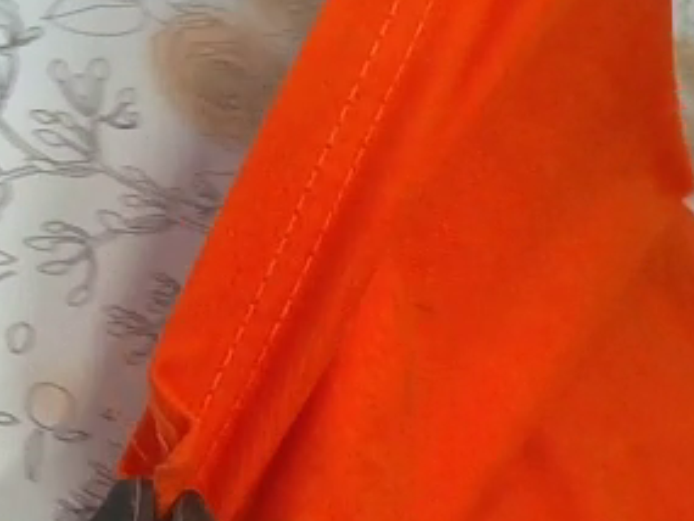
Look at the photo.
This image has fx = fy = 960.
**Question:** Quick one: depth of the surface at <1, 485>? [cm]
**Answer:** 15.2 cm or so.

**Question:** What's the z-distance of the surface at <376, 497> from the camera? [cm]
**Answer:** Its depth is about 18.2 cm.

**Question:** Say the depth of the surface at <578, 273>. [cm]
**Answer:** I'd say 25.3 cm.

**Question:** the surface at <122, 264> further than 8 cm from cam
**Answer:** Yes

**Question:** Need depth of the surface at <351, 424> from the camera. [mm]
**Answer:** Around 183 mm.

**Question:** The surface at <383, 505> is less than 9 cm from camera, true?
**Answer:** No

